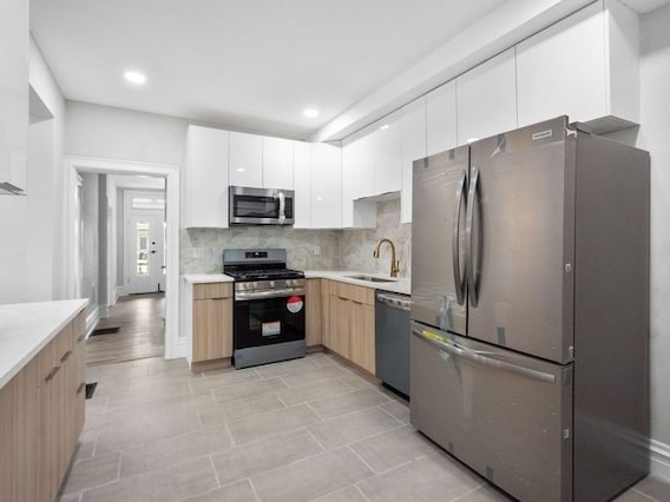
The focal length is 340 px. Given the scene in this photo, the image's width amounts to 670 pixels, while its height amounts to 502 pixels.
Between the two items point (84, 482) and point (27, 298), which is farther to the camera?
point (27, 298)

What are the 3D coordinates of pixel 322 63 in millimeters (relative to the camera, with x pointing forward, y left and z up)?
(2729, 102, 1491)

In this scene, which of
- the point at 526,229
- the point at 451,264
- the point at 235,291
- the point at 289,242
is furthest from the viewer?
the point at 289,242

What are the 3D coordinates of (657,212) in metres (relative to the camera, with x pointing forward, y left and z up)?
(1.95, -1.76, 0.21)

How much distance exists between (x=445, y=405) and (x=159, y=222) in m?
8.37

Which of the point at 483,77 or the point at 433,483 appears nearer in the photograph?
the point at 433,483

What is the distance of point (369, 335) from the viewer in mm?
3081

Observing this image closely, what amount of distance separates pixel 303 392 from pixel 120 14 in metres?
2.98

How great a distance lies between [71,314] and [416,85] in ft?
9.07

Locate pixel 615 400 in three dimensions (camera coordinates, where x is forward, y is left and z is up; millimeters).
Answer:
(1735, -1366, -730)

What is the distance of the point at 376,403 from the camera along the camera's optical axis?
2.72 m

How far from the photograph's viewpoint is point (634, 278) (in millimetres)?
1854

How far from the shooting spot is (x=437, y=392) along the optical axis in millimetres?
2084

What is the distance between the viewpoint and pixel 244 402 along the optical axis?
2708 mm

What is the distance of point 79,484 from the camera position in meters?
1.73

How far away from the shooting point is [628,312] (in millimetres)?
1819

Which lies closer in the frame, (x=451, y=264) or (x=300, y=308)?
(x=451, y=264)

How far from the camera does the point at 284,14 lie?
215 cm

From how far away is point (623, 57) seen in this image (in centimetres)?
186

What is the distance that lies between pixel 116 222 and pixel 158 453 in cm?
721

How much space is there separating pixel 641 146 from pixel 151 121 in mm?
4090

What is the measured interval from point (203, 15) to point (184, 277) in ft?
7.97

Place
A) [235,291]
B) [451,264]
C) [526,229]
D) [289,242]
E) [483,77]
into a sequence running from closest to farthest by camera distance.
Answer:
[526,229]
[451,264]
[483,77]
[235,291]
[289,242]
